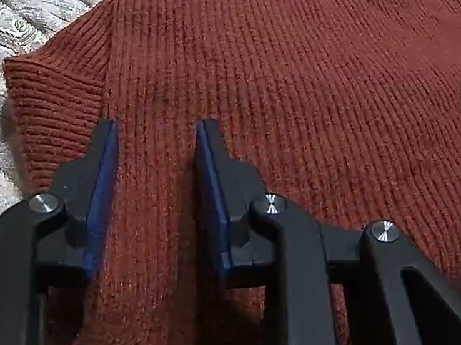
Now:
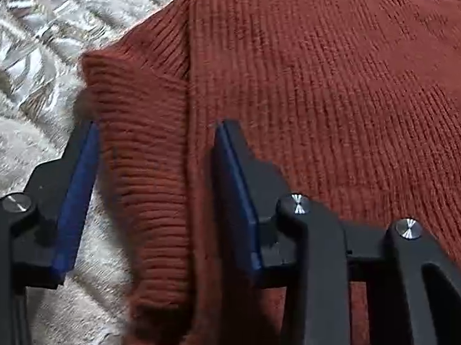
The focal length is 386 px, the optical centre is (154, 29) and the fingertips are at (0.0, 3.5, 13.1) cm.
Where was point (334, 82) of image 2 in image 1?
[263, 74]
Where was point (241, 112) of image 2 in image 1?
[155, 111]
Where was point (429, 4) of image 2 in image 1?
out of view
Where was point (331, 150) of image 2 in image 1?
[255, 147]
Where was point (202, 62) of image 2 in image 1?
[118, 61]
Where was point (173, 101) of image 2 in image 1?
[88, 102]
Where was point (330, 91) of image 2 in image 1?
[257, 84]
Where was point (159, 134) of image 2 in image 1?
[73, 136]
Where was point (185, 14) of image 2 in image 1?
[111, 14]
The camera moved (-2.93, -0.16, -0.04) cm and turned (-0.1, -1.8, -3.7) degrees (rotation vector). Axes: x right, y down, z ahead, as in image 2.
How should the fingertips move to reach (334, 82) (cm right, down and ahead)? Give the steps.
Same point in image 1: (263, 74)
Lens distortion: too large to triangulate
Estimated depth ≈ 15.3 cm
Right of the camera ≈ 7.8 cm
Down from the camera ≈ 2.3 cm
Offset = (right, down, depth) − fingertips = (7.8, 2.3, 15.3) − (0.0, 3.5, 13.1) = (7.8, -1.2, 2.2) cm
Between the fingers? no
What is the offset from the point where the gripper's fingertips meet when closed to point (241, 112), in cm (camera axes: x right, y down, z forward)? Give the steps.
Same point in image 1: (155, 111)
Lens distortion: small
With the camera's turn undone = (155, 111) rotated by (0.1, 1.8, 3.7) degrees = (162, 111)
Disparity in x = 162 − 241 = -79 px
Pixels from centre = 162 − 154 = 8 px
Depth = (focal length × move right − pixels from centre × move ahead) ÷ disparity = (386 × (-2.93) − 8 × (-0.04)) ÷ (-79) = (-1130.98 − (-0.32)) ÷ (-79) = -1130.66 ÷ (-79) = 14.3 cm
Right of the camera ≈ 3.4 cm
Down from the camera ≈ 3.2 cm
Offset = (right, down, depth) − fingertips = (3.4, 3.2, 14.3) − (0.0, 3.5, 13.1) = (3.4, -0.3, 1.2) cm
Between the fingers? maybe
